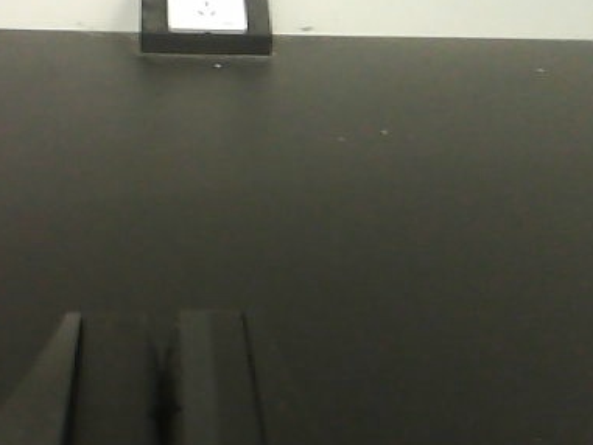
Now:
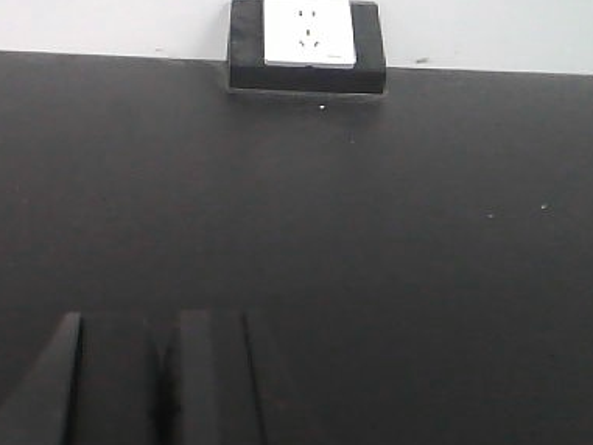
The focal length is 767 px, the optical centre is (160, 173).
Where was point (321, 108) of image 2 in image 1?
[219, 68]
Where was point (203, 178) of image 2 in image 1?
[113, 119]
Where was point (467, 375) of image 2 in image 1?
[305, 239]
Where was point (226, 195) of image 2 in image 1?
[132, 130]
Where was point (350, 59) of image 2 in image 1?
[243, 26]
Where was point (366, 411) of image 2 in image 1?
[226, 262]
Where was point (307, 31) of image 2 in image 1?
[205, 3]
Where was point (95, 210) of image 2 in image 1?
[22, 144]
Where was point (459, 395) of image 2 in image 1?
[296, 251]
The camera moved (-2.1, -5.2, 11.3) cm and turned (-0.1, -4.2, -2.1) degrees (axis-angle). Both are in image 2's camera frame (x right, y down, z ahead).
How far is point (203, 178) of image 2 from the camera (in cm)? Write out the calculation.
In image 1: (113, 119)
Lens distortion: small
Corrected for the turn = (113, 119) rotated by (0.1, 4.2, 2.1) degrees = (171, 117)
Disparity in y = 117 - 178 = -61 px
Pixels from centre = 117 - 173 = -56 px
Depth = (focal length × move down - pixels from centre × move ahead) / disparity = (767 × (-5.2) - (-56) × 11.3) / (-61) = (-3988.4 - (-632.8)) / (-61) = -3355.6 / (-61) = 55.0 cm
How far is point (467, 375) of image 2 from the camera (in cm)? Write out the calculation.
In image 1: (305, 239)
Lens distortion: small
Corrected for the turn = (305, 239) rotated by (0.1, 4.2, 2.1) degrees = (362, 245)
Disparity in y = 245 - 375 = -130 px
Pixels from centre = 245 - 173 = 72 px
Depth = (focal length × move down - pixels from centre × move ahead) / disparity = (767 × (-5.2) - 72 × 11.3) / (-130) = (-3988.4 - 813.6) / (-130) = -4802 / (-130) = 36.9 cm
